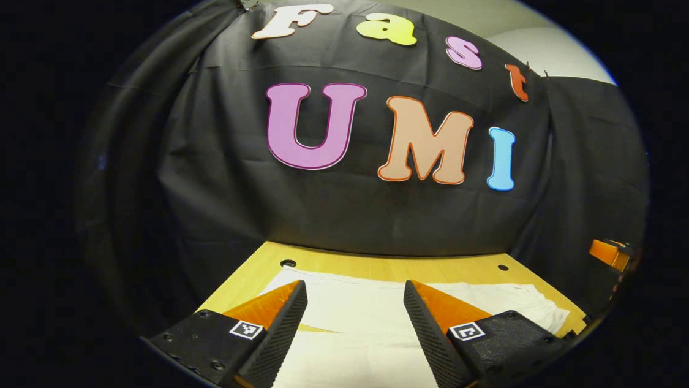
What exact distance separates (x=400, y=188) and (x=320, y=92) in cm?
44.0

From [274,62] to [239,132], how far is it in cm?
32.3

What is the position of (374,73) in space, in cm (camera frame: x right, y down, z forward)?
(9.2, -46.4, 53.9)

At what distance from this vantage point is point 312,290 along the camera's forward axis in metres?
0.471

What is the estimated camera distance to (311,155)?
59.9 cm

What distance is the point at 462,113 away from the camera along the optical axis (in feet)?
1.761

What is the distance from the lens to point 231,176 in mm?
618

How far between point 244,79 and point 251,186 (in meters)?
0.455

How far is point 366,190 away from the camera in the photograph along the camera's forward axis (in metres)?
0.608

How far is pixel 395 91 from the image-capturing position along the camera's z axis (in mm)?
543

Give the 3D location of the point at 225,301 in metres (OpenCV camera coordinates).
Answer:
(-0.300, 0.295, 0.346)

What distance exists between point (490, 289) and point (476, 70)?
3.107 feet

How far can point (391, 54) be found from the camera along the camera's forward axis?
20.93 inches

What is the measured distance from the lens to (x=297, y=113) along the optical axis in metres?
0.567

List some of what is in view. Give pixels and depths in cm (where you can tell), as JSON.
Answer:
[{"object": "wooden table", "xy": [390, 266], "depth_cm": 60.9}, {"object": "trousers", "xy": [359, 341]}, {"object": "black cloth wall", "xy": [359, 213], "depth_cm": 62.4}]
